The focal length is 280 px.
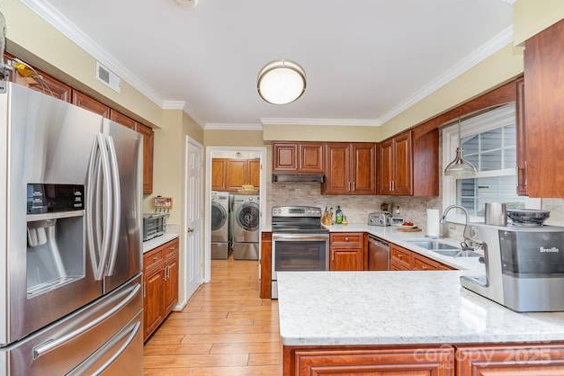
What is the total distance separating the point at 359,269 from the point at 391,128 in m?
1.83

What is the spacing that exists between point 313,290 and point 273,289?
2333mm

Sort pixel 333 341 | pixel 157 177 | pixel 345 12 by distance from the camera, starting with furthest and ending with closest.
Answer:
pixel 157 177, pixel 345 12, pixel 333 341

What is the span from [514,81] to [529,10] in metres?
0.55

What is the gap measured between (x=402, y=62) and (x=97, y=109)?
94.7 inches

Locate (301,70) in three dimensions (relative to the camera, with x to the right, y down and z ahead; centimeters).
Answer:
(9, -52, 121)

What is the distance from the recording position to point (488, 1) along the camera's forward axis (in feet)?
4.76

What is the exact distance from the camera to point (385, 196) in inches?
166

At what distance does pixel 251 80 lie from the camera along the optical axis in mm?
2508

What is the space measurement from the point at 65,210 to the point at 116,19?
119cm

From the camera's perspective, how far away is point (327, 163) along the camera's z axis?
153 inches

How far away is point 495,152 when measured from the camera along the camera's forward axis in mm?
2521

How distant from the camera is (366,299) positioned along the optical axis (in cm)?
121

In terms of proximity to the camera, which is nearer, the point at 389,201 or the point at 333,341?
the point at 333,341

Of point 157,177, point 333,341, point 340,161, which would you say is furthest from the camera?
point 340,161

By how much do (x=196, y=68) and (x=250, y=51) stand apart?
1.85 feet

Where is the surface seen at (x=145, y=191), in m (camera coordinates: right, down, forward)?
(-1.47, 0.03, 3.00)

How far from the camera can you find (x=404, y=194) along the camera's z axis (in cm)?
327

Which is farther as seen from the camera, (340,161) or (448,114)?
(340,161)

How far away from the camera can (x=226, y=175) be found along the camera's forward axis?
5783 millimetres

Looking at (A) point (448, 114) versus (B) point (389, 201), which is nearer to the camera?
(A) point (448, 114)

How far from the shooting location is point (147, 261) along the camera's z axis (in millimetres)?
2375

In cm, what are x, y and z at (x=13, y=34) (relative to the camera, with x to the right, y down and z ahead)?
(-133, -76, 138)
